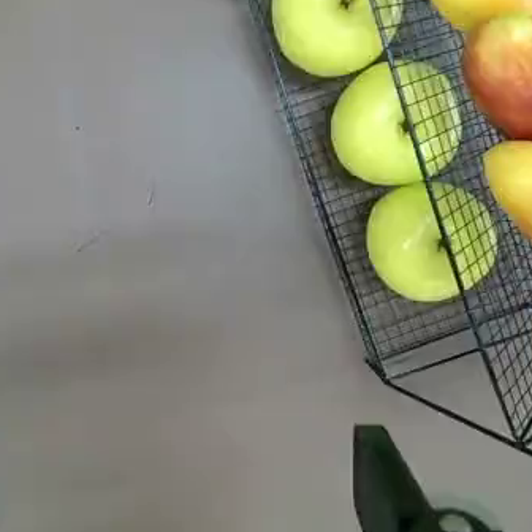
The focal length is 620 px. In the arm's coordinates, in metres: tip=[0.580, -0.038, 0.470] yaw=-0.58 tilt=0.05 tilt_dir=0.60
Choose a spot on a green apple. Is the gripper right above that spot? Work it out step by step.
Green apple: at (322, 11)
Where the gripper would land: (197, 238)
Offset right in the image ≈ 0.104 m
Offset up in the image ≈ 0.196 m
Image right, in the arm's axes = (cos(yaw), sin(yaw)) = (cos(-0.58), sin(-0.58)) = (0.836, -0.548)
Image up, in the arm's axes = (-sin(yaw), cos(yaw)) = (0.548, 0.836)
Move = offset right * image right + offset up * image up = 0.104 * (0.836, -0.548) + 0.196 * (0.548, 0.836) = (0.194, 0.107) m
Target = tip + move = (0.580, -0.038) + (0.194, 0.107) = (0.774, 0.069) m
Distance to move = sqrt(0.194^2 + 0.107^2) = 0.222 m
Lined up (within 0.02 m)? 0.222 >= 0.02, so no
